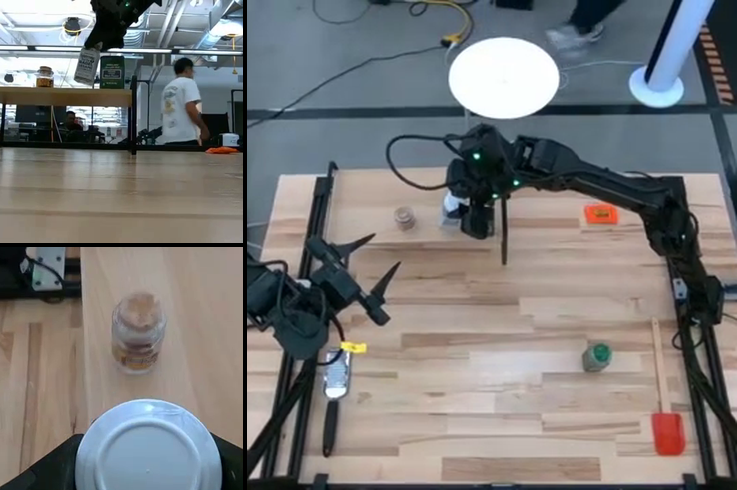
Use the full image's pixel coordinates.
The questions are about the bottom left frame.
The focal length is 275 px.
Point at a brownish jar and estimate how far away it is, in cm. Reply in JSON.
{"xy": [139, 331], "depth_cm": 18.7}
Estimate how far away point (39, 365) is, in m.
0.406
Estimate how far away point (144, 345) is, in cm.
19.8
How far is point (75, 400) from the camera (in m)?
0.384
